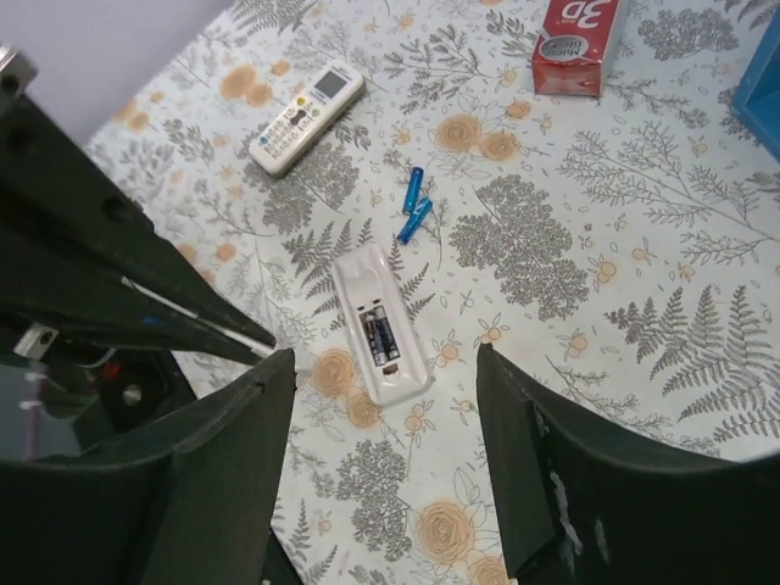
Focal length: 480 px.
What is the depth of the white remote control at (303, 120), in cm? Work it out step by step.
Real span ≈ 13.0 cm
Edges: (261, 165), (354, 68)
Span in the image = √((354 - 261)² + (165 - 68)²) = 134 px
Depth = focal length · real span / span in the image = 480 · 13.0 / 134 = 46.6 cm
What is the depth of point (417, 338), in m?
0.382
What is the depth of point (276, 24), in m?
0.553
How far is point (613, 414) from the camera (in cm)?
32.2
